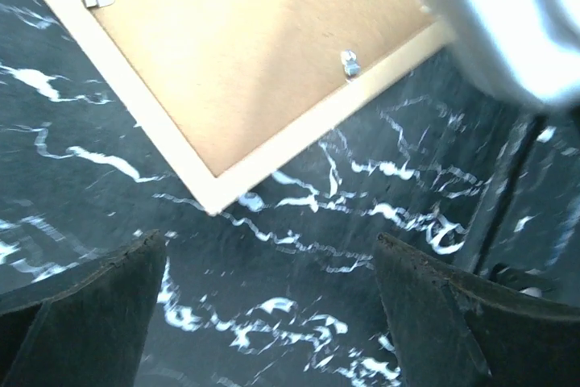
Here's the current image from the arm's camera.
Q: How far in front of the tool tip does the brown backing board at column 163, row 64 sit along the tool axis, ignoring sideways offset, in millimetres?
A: 119 mm
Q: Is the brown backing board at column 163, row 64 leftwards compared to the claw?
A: Yes
